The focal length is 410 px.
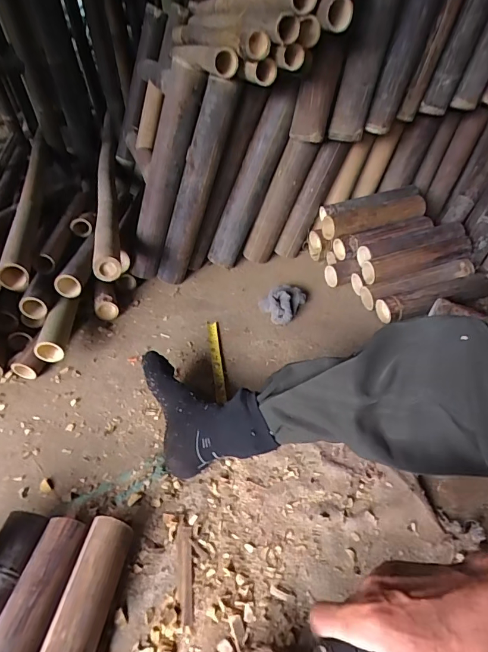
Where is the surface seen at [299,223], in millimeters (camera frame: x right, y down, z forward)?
(146, -268, 1071)

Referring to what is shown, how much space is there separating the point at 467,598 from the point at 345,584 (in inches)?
10.53

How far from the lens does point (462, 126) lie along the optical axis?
1040 millimetres

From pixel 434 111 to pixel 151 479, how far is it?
3.307ft

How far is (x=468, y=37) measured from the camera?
85.2 cm

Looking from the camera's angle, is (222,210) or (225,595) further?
(222,210)

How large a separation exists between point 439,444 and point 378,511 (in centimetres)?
15.3

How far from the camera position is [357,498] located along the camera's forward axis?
0.610 meters

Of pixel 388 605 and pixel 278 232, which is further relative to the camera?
pixel 278 232

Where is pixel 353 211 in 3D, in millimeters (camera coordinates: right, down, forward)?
(273, -285, 1016)

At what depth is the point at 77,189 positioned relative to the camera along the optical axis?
1616 mm

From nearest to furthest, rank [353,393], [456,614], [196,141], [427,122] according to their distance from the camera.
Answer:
[456,614] < [353,393] < [196,141] < [427,122]

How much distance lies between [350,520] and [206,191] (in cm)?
72.9

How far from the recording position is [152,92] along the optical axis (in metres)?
1.103

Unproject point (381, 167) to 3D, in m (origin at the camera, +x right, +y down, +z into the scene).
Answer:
(0.361, -0.418, 1.074)

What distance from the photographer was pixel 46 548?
528 mm

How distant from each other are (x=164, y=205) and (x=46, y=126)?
85.9cm

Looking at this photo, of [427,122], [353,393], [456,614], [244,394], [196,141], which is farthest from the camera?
[427,122]

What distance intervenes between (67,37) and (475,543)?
9.136 ft

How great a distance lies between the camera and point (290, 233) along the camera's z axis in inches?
42.44

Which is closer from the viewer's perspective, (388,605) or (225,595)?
(388,605)

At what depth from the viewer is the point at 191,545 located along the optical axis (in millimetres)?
571

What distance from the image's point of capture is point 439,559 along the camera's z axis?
0.540 meters
